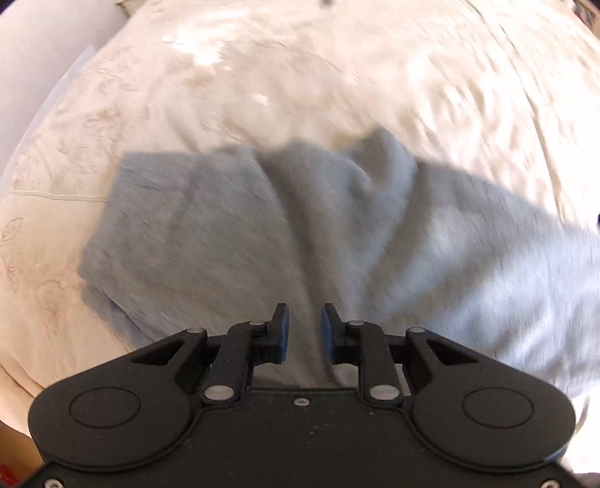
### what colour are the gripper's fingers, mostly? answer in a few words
mostly black

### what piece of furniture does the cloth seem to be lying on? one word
bed

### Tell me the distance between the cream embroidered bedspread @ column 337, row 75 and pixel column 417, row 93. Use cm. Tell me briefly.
Just about 10 centimetres.

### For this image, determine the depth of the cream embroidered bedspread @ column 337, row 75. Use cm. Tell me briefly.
30 centimetres.

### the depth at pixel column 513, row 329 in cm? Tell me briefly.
20 centimetres from the camera.

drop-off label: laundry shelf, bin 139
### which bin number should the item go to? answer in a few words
bin 139

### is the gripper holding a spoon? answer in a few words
no, it isn't

